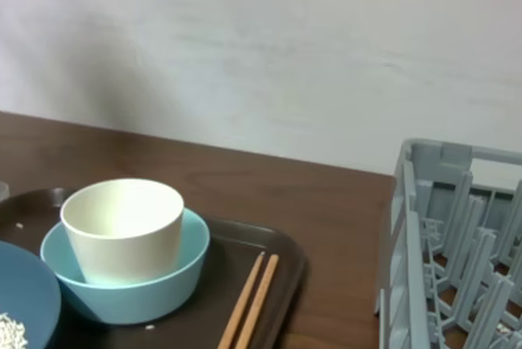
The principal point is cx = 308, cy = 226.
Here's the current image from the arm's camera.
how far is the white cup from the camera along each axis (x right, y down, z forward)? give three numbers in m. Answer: (-0.137, -0.008, 0.333)
